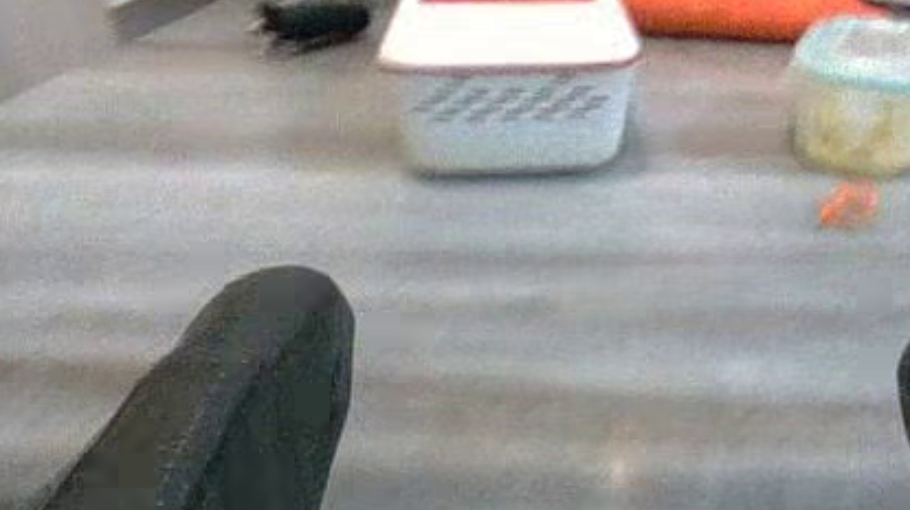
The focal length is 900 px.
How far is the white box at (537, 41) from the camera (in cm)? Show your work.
Real span ≈ 10.1 cm
Opposite edges: (381, 41), (640, 41)
Span in pixels = 640 - 381 = 259 px
Depth = focal length · real span / span in pixels = 900 · 10.1 / 259 = 35.1 cm
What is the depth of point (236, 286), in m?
0.09
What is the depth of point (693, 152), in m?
0.39
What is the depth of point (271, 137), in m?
0.40
